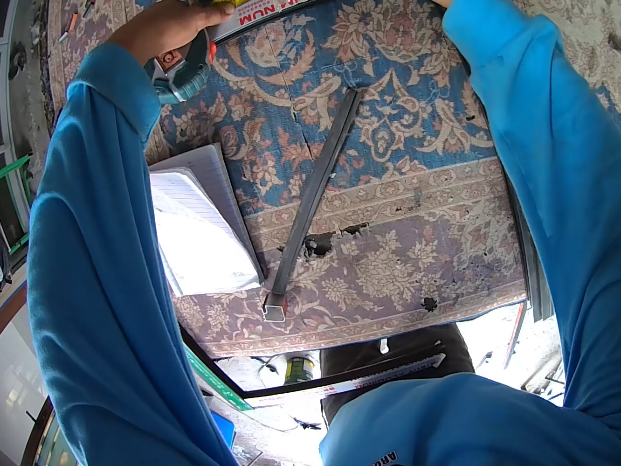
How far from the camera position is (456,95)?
25.7 cm

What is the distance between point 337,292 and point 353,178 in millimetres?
160

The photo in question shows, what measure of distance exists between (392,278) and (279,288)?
0.151 metres

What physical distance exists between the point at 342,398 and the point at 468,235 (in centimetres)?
40.9

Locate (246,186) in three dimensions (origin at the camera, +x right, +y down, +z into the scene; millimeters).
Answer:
(-77, -54, 333)

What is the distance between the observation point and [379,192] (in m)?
0.321

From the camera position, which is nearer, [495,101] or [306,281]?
[495,101]

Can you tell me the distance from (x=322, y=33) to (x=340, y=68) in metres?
0.045

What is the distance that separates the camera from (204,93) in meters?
0.287

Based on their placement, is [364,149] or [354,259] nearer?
[364,149]

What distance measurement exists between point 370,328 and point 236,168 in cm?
29.8

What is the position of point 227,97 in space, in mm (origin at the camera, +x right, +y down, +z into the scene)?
(-99, -148, 287)

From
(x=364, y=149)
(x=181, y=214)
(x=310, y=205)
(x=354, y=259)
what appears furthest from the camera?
(x=354, y=259)

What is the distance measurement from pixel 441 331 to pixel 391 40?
0.508 meters

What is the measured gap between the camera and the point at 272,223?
353mm

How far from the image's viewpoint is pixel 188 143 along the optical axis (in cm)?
31.5

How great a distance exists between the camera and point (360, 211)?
1.093ft

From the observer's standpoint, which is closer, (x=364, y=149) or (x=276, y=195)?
(x=364, y=149)

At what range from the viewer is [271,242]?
0.365 meters

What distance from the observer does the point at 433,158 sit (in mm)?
294

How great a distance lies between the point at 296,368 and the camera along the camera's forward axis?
4.871 ft

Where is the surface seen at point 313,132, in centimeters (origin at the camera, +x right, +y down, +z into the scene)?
(0.1, -10.7, 29.6)

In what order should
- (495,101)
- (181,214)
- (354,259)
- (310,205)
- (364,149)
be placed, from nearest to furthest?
1. (495,101)
2. (181,214)
3. (364,149)
4. (310,205)
5. (354,259)
